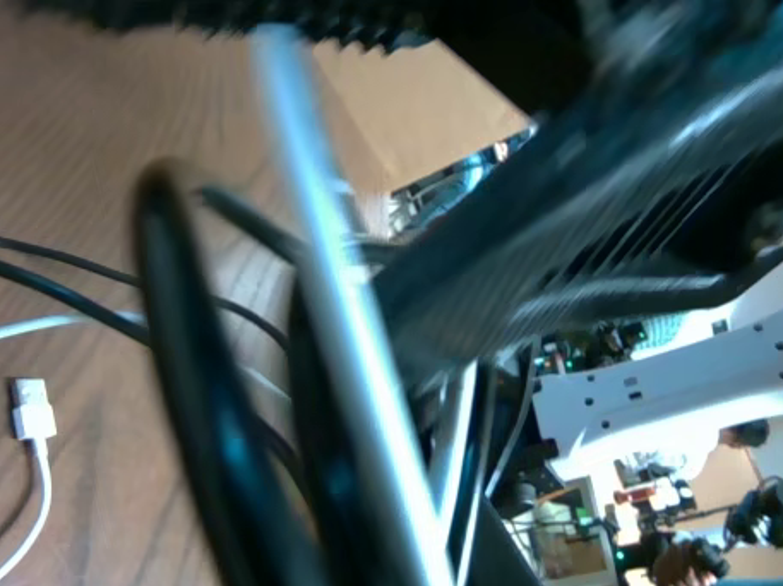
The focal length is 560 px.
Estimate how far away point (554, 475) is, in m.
0.38
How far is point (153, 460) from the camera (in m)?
0.29
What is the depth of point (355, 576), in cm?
6.3
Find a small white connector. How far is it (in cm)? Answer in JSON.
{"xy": [35, 417], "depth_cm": 24.0}
